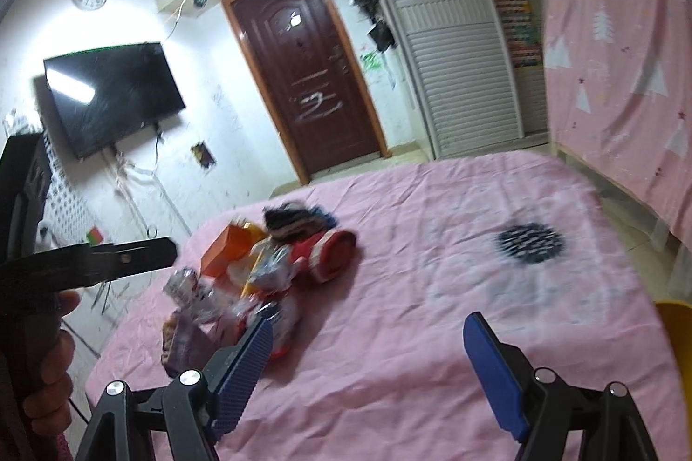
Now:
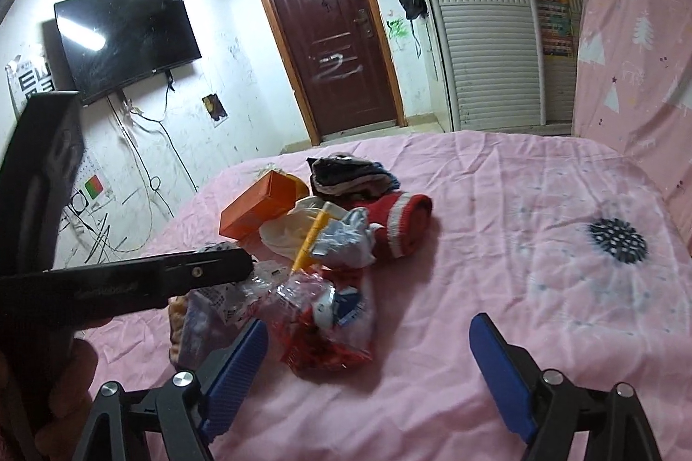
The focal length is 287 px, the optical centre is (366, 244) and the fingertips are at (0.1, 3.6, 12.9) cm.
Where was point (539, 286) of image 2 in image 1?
[436, 294]
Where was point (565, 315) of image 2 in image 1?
[455, 317]
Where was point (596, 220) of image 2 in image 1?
[509, 228]
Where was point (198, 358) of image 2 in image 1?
[182, 361]
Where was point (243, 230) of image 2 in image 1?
[217, 271]
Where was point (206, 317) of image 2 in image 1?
[190, 329]
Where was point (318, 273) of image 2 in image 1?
[258, 297]
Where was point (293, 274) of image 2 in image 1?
[241, 299]
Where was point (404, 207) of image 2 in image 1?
[325, 242]
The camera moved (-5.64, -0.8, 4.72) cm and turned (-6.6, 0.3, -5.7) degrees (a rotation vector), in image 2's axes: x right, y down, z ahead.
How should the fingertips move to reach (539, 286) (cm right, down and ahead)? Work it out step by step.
In image 1: (436, 294)
Lens distortion: too large to triangulate
Depth ≈ 14.2 cm
Right of the camera ≈ 9.9 cm
Down from the camera ≈ 2.4 cm
From the fingertips = (right, down, depth) − fingertips = (9.9, 2.4, 14.2) − (0.1, 3.6, 12.9) = (9.8, -1.2, 1.3) cm
Between the fingers? no
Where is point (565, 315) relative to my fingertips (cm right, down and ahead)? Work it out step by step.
In image 1: (455, 317)
Lens distortion: too large to triangulate
Depth ≈ 12.3 cm
Right of the camera ≈ 10.6 cm
Down from the camera ≈ 3.8 cm
From the fingertips = (right, down, depth) − fingertips = (10.6, 3.8, 12.3) − (0.1, 3.6, 12.9) = (10.5, 0.2, -0.6) cm
Between the fingers? no
